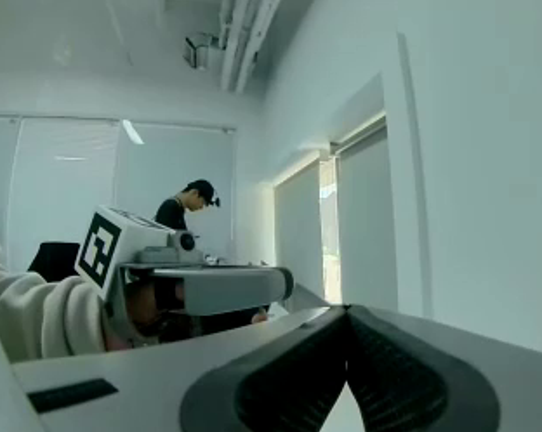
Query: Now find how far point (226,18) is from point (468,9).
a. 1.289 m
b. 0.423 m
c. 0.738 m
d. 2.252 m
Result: d
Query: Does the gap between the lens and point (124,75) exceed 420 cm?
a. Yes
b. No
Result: b
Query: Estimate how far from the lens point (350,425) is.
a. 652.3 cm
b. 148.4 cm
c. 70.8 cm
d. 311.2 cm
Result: c
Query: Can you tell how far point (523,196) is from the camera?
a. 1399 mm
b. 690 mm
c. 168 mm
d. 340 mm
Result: d
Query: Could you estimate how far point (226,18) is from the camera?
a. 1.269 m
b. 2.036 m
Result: b
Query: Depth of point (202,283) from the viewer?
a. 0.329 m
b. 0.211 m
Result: b
